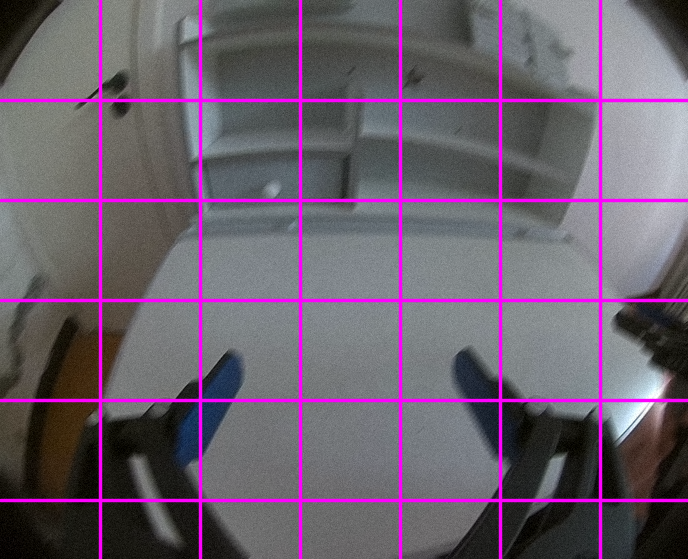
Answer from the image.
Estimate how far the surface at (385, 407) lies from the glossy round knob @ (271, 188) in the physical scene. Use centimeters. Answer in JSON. {"estimate_cm": 33.9}
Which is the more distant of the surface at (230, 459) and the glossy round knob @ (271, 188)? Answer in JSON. {"estimate": "glossy round knob @ (271, 188)"}
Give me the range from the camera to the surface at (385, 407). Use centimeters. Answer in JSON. {"estimate_cm": 19.5}
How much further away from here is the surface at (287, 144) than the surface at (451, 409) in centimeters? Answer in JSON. {"estimate_cm": 16.1}
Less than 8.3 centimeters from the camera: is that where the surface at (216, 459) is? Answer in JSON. {"estimate": false}
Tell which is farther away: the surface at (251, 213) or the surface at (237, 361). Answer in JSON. {"estimate": "surface at (251, 213)"}
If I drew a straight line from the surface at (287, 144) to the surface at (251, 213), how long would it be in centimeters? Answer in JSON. {"estimate_cm": 12.4}
